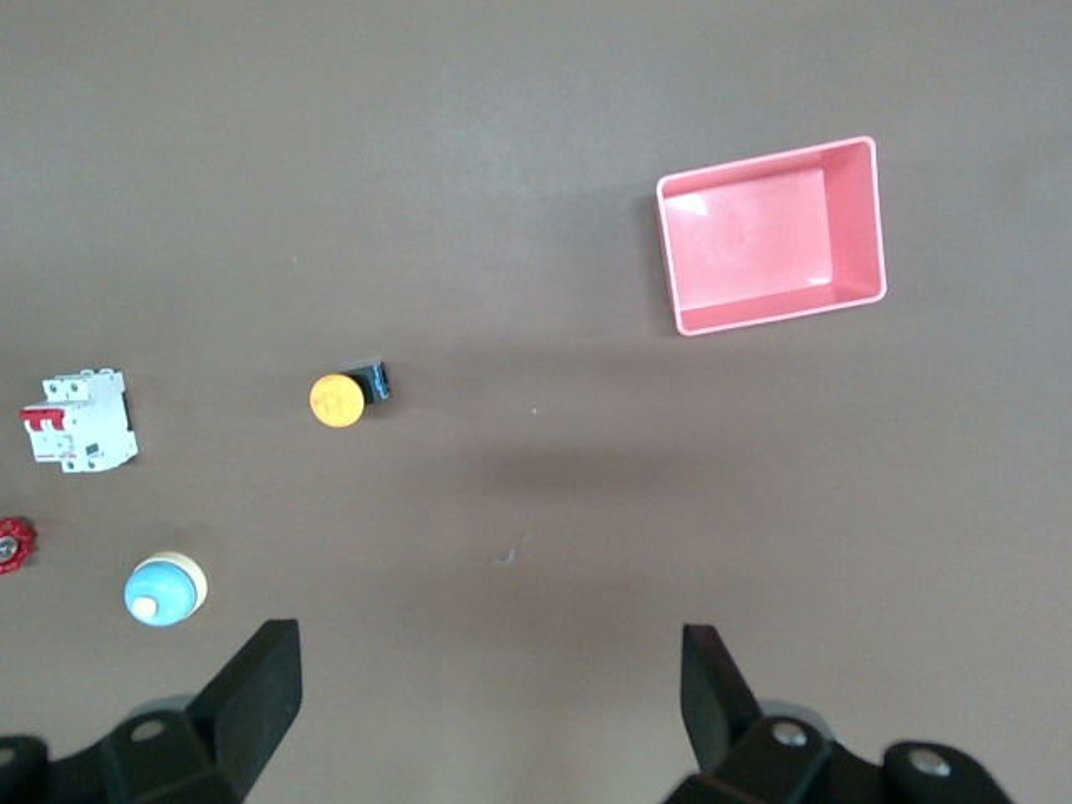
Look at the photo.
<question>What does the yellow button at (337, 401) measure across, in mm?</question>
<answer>~39 millimetres</answer>
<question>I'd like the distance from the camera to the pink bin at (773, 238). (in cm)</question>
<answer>~50.2 centimetres</answer>
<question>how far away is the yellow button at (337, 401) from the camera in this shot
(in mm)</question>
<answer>~466 millimetres</answer>
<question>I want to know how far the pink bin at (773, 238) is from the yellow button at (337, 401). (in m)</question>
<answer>~0.352 metres</answer>
